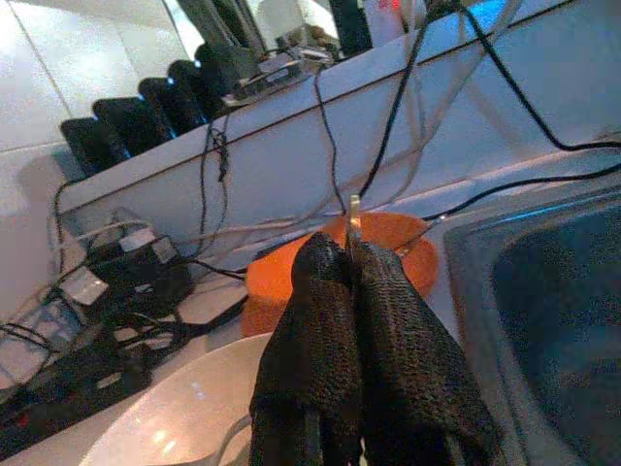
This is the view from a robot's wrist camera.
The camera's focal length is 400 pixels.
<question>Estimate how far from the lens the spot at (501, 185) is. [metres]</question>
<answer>0.499 metres.</answer>
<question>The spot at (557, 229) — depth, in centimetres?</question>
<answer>41.4 centimetres.</answer>
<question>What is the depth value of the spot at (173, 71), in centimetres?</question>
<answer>60.7 centimetres.</answer>
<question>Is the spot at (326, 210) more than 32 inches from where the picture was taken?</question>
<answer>No.</answer>
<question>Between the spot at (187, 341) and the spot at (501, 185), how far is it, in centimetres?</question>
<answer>44.4 centimetres.</answer>
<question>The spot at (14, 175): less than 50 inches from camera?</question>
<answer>Yes.</answer>
